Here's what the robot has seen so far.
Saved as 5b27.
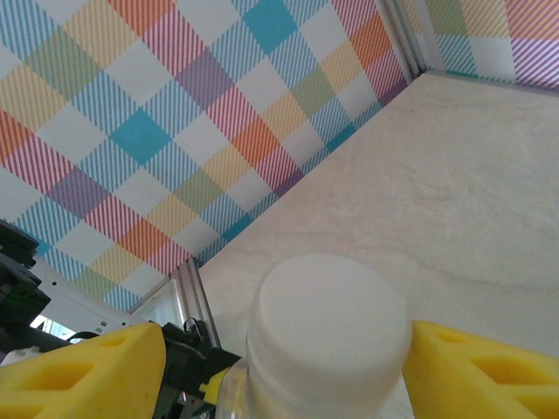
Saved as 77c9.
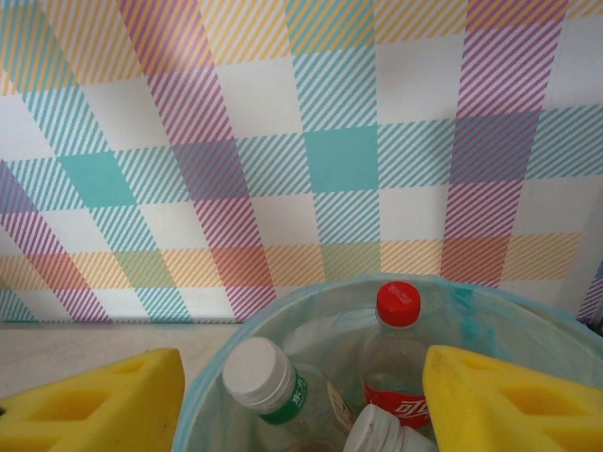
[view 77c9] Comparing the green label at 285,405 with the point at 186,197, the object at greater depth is the point at 186,197.
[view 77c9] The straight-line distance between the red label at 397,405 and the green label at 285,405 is 0.101 m.
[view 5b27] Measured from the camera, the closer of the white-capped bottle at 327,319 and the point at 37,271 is the white-capped bottle at 327,319.
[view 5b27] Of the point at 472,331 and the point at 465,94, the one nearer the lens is the point at 472,331.
